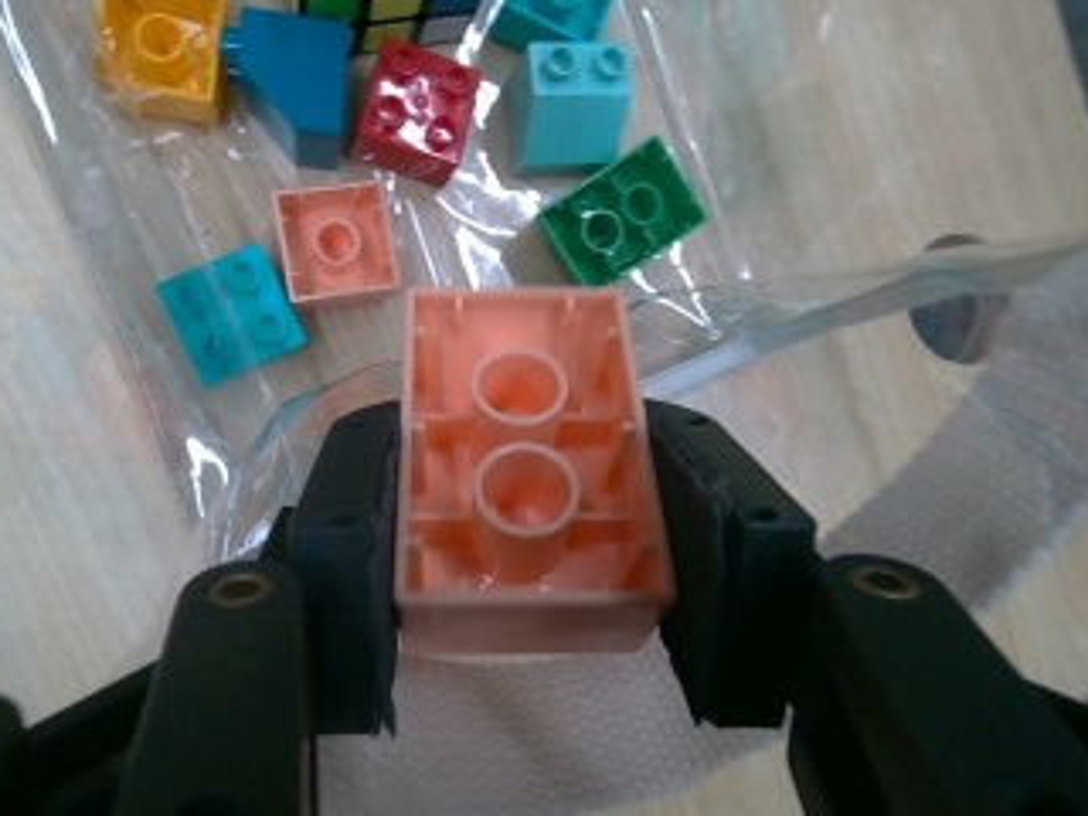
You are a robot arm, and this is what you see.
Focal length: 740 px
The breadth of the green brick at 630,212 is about 3.1 cm.
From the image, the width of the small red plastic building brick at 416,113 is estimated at 3.1 cm.
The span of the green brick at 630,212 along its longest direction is 4.5 cm.
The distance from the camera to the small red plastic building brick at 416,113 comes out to 21.8 cm.
